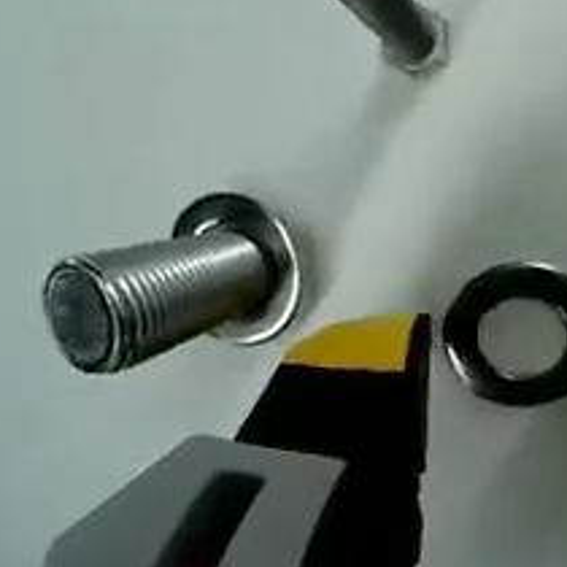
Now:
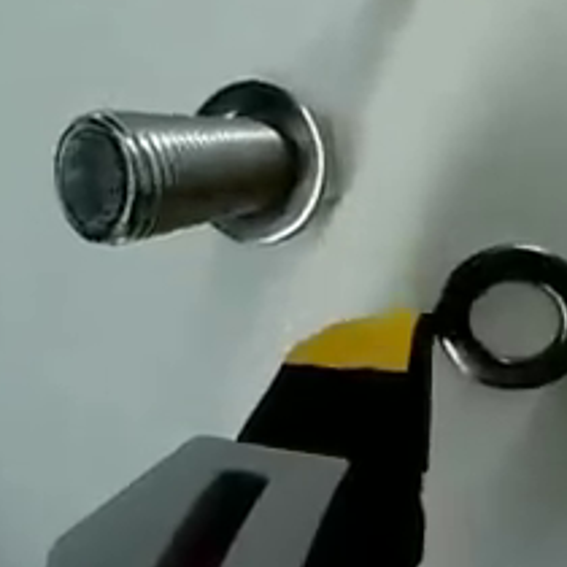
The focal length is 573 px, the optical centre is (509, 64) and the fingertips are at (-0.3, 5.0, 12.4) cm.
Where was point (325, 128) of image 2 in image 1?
[302, 243]
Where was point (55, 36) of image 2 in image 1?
[49, 96]
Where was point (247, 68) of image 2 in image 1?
[226, 178]
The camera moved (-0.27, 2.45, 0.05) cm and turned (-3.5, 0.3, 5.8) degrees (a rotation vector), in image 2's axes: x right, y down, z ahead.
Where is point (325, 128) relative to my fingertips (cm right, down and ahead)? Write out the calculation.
In image 1: (302, 243)
Lens distortion: too large to triangulate
Estimated depth ≈ 13.0 cm
Right of the camera ≈ -4.4 cm
Down from the camera ≈ 1.5 cm
Offset = (right, down, depth) − fingertips = (-4.4, 1.5, 13.0) − (-0.3, 5.0, 12.4) = (-4.1, -3.5, 0.6) cm
Between the fingers? no
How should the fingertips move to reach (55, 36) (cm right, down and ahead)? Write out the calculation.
In image 1: (49, 96)
Lens distortion: too large to triangulate
Estimated depth ≈ 13.5 cm
Right of the camera ≈ -14.0 cm
Down from the camera ≈ -0.9 cm
Offset = (right, down, depth) − fingertips = (-14.0, -0.9, 13.5) − (-0.3, 5.0, 12.4) = (-13.7, -5.9, 1.1) cm
Between the fingers? no
